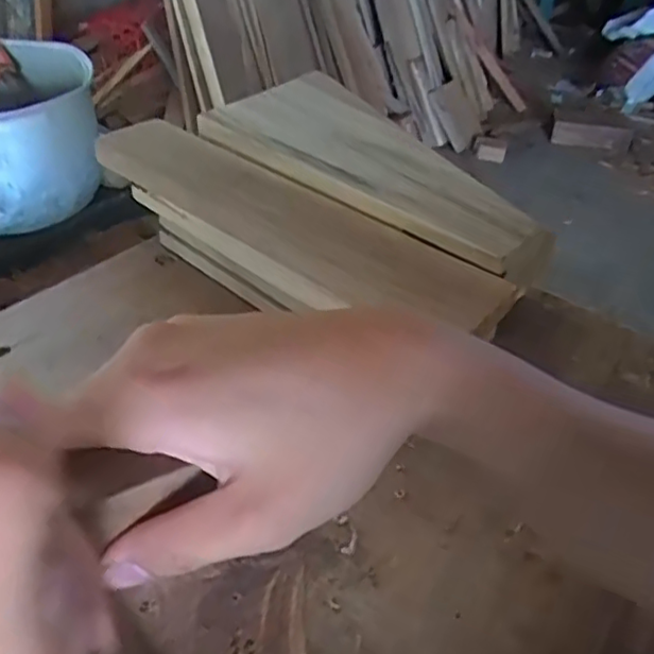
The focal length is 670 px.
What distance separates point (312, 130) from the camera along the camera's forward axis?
596 mm

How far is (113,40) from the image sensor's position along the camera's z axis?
264.0 cm

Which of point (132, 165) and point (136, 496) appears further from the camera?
point (132, 165)

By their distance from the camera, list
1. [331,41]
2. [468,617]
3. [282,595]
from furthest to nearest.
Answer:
1. [331,41]
2. [468,617]
3. [282,595]

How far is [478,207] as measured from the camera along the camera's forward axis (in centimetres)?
49.5

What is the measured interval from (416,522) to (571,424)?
0.173 meters

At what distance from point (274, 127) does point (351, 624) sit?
0.423 meters

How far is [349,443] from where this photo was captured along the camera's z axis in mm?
202

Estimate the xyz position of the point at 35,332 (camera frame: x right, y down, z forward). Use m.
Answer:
(-0.230, 0.005, 0.527)

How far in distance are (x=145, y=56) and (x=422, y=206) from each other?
7.796 ft

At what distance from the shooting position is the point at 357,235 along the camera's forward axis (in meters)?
0.493

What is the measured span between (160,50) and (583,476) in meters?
2.583

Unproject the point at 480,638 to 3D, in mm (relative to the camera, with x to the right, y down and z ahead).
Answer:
(82, 166, 355)

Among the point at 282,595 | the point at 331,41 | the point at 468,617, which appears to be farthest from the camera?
the point at 331,41

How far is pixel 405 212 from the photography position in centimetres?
48.5

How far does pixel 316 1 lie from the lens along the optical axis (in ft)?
8.740

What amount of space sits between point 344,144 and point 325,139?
0.017m

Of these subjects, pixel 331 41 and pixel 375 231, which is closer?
pixel 375 231

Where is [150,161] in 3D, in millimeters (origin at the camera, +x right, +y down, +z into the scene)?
(-147, -137, 554)

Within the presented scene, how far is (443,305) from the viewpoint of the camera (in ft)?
1.370

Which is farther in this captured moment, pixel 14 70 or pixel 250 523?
pixel 14 70

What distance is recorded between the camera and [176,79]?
2410 mm

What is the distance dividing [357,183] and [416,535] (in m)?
0.268
